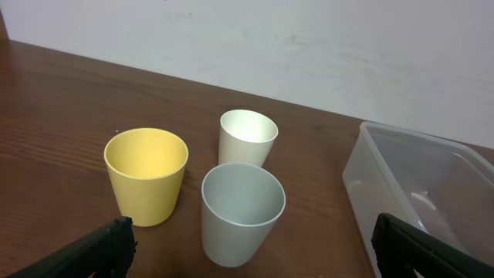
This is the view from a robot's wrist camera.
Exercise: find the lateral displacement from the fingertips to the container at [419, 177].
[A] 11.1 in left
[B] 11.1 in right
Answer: [B] 11.1 in right
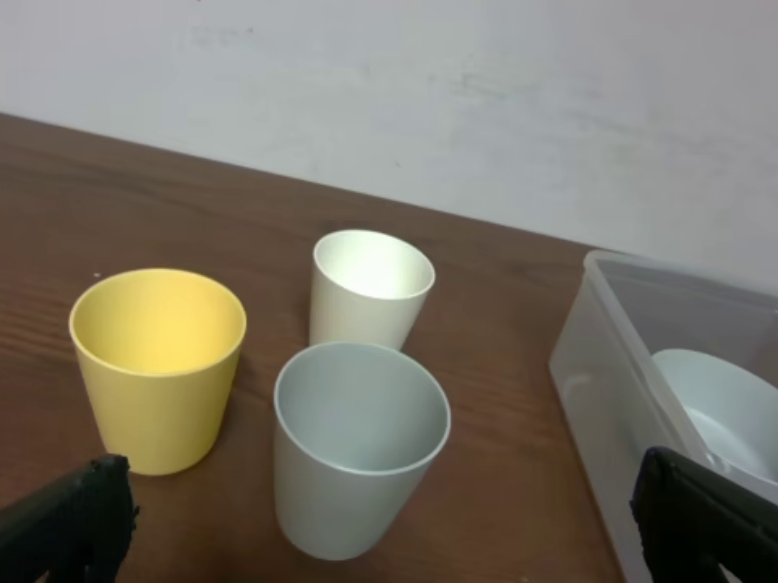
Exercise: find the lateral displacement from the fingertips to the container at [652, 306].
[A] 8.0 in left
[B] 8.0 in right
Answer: [B] 8.0 in right
